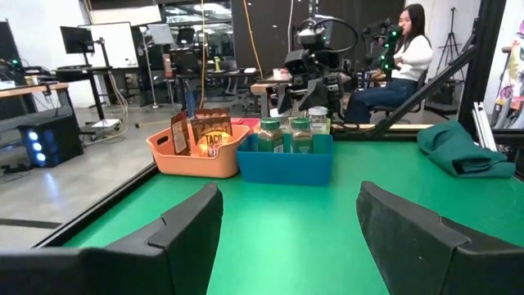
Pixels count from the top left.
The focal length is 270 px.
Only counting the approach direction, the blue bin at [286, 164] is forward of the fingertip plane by 37.7 centimetres.
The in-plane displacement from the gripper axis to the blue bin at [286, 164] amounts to 3.0 centimetres right and 14.6 centimetres down.
